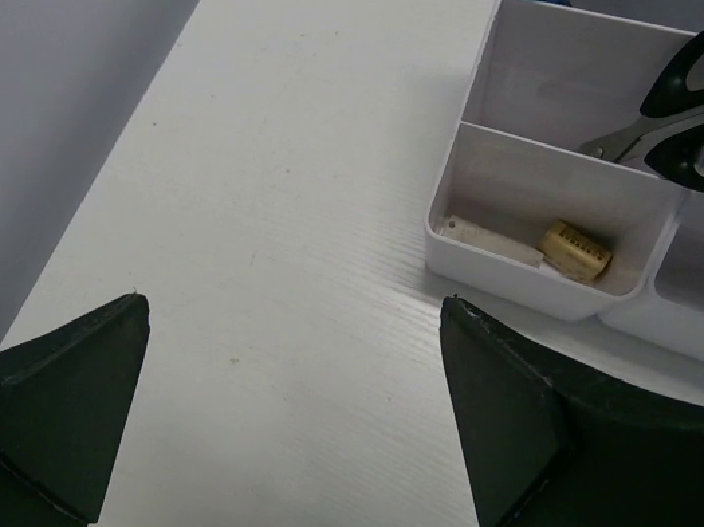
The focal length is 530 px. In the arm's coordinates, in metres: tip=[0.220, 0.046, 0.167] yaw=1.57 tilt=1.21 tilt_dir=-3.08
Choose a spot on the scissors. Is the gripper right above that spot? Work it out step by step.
Scissors: at (671, 102)
Where the gripper would land: (347, 368)
Gap right in the picture ≈ 0.140 m
Gap up in the picture ≈ 0.089 m
Picture right, in the arm's axes = (cos(yaw), sin(yaw)) = (cos(1.57), sin(1.57)) = (0.001, 1.000)
Picture up, in the arm's axes = (-sin(yaw), cos(yaw)) = (-1.000, 0.001)
Move = gap right × picture right + gap up × picture up = 0.140 × (0.001, 1.000) + 0.089 × (-1.000, 0.001) = (-0.089, 0.140) m
New position = tip + move = (0.220, 0.046) + (-0.089, 0.140) = (0.131, 0.186) m
Distance to move = √((-0.089)² + 0.140²) = 0.166 m
Lined up (within 0.02 m)? 0.166 ≥ 0.02, so no
